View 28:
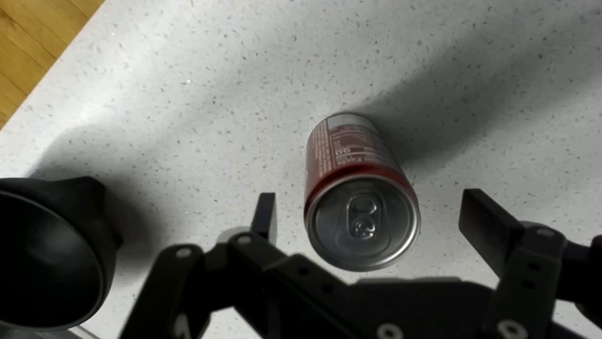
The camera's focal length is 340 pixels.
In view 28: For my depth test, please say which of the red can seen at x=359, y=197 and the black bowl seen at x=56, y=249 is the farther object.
The black bowl

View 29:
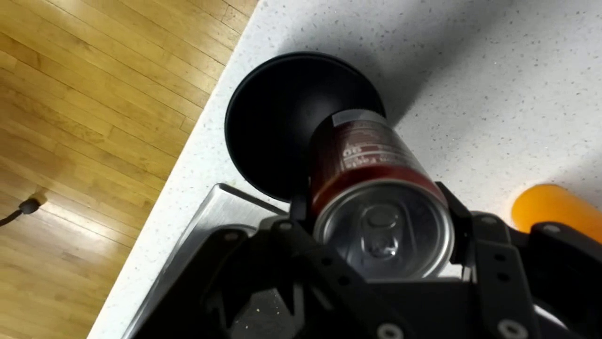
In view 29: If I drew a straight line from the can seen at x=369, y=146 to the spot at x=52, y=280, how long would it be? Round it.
Approx. 1.92 m

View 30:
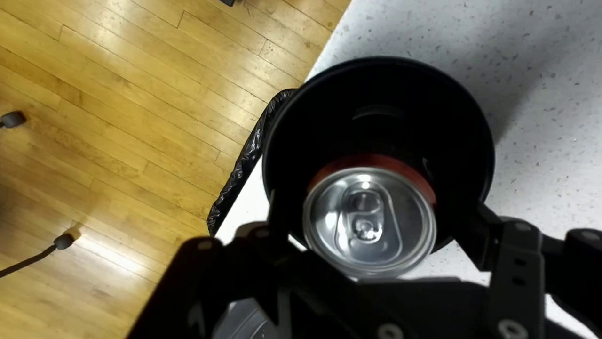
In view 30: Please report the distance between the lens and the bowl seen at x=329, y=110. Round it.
Approx. 0.18 m

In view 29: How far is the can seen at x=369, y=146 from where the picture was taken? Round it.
Approx. 0.15 m

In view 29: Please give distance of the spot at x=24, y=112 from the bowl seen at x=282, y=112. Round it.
Approx. 1.34 m

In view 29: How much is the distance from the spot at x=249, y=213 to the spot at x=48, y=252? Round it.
Approx. 1.58 m

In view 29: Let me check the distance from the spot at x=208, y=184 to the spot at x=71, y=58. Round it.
Approx. 1.08 m

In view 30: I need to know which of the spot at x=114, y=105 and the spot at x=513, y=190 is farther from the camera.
The spot at x=114, y=105

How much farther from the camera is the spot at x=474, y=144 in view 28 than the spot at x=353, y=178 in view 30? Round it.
0.10 m

